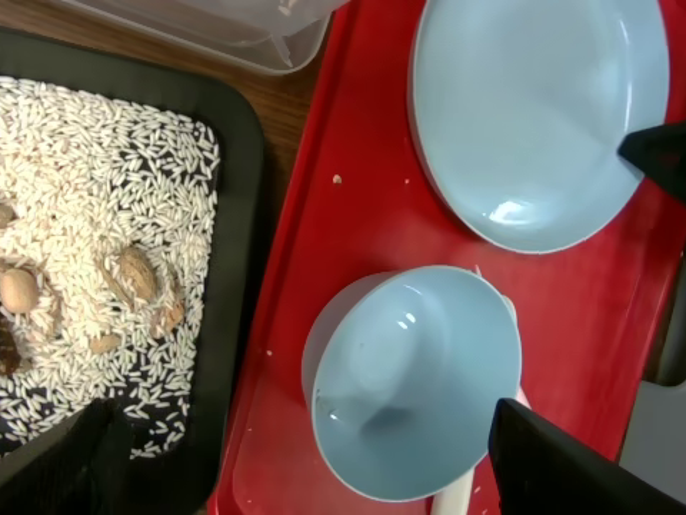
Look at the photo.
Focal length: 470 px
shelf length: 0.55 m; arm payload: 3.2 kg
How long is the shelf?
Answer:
The shelf is 0.55 m long.
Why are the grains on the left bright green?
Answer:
They aren't green; they're whitish.
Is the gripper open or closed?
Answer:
It looks open.
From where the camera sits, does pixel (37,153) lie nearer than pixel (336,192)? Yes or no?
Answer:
yes
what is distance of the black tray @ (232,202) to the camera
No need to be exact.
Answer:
20 cm
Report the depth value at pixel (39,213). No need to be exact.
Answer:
18 cm
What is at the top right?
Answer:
It is a shallow, pale blue oval dish.
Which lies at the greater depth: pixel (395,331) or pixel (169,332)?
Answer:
pixel (395,331)
